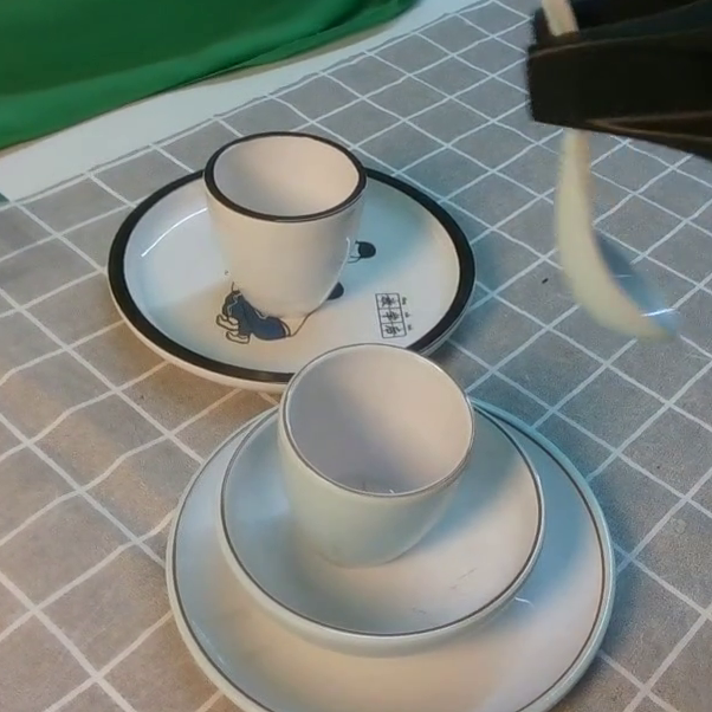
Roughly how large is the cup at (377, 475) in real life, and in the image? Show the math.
Physical span ≈ 8.5 cm
Edge pixels: (377, 344), (377, 563)
Span in pixels = 563 − 344 = 219 px
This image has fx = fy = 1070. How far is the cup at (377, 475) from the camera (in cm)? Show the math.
Distance from the camera = focal length × physical span / span in pixels = 1070 × 8.5 / 219 = 41.5 cm
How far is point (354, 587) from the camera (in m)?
0.429
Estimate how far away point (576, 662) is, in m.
0.406
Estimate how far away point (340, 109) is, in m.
0.724
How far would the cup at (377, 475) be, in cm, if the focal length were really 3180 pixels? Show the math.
Distance from the camera = focal length × physical span / span in pixels = 3180 × 8.5 / 219 = 123.4 cm
